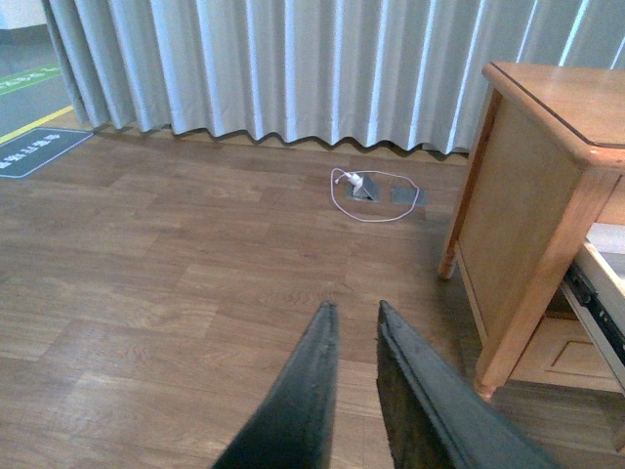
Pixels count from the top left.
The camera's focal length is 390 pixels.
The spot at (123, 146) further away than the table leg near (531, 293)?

Yes

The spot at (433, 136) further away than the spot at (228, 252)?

Yes

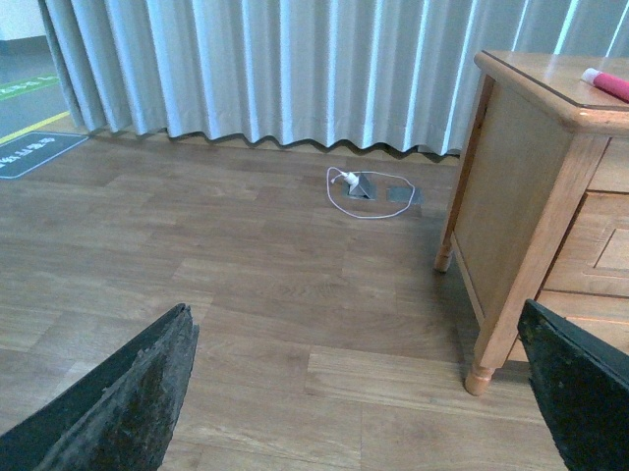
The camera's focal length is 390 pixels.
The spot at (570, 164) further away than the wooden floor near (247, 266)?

No

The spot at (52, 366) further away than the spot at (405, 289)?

No

